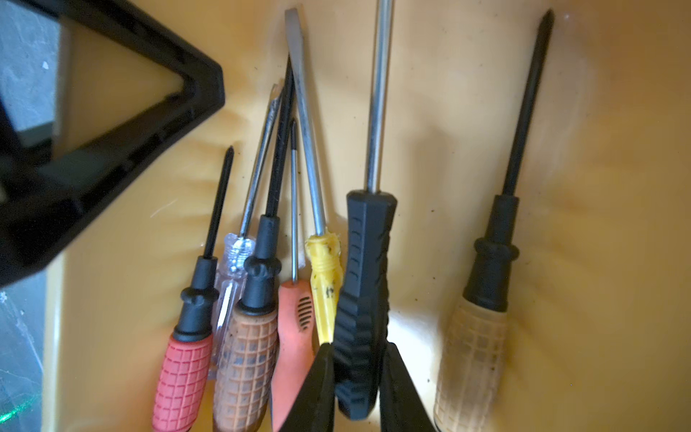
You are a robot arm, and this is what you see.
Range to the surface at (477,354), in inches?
3.8 inches from the camera.
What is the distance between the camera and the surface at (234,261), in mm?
The depth is 120 millimeters.
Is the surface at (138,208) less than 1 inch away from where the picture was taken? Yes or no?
no
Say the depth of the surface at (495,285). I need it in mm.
About 93 millimeters.
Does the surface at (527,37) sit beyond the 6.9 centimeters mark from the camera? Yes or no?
yes
